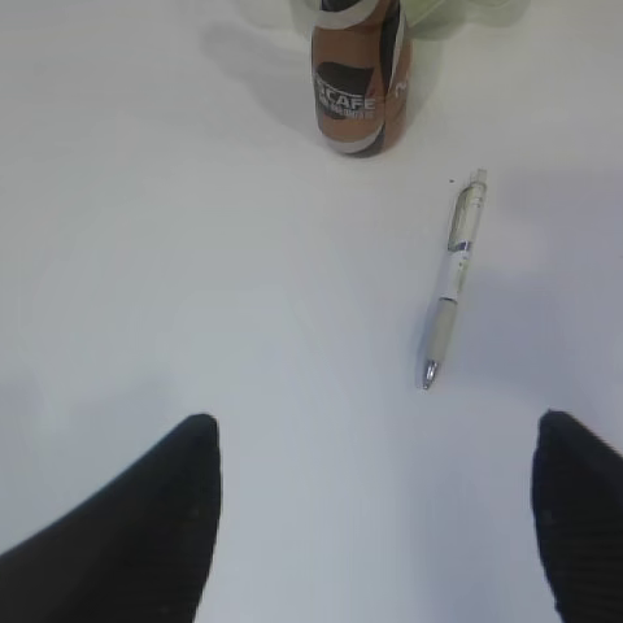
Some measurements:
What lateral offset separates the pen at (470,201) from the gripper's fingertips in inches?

right 2.4 inches

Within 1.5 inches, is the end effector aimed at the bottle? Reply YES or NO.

NO

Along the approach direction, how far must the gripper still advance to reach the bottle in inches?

9.8 inches

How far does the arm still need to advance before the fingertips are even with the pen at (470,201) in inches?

11.6 inches

